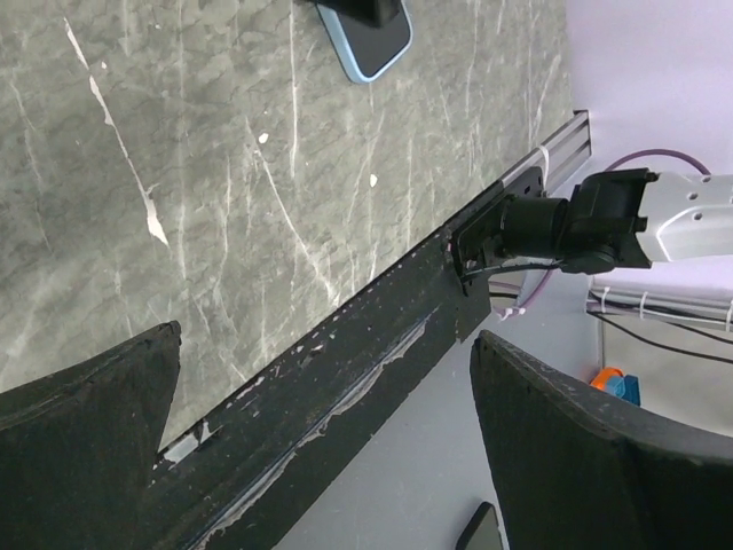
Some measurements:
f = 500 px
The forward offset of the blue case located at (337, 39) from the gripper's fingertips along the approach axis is 9.8 inches.
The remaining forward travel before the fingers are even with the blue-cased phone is 10.3 inches.
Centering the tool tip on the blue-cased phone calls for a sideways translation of 0.9 inches to the right.
